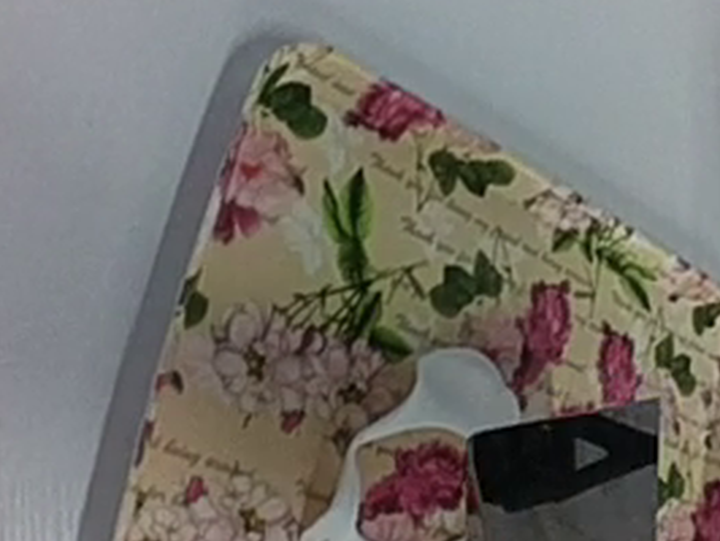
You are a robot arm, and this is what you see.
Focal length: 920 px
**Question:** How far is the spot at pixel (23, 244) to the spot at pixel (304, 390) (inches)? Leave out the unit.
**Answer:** 4.1

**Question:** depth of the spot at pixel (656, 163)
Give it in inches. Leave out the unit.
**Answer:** 16.9

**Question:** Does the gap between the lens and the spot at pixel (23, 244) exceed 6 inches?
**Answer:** yes

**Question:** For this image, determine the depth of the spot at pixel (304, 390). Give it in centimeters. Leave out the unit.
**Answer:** 30.9

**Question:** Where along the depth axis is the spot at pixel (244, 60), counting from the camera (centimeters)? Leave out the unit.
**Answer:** 31.0

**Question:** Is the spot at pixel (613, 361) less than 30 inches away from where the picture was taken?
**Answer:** yes

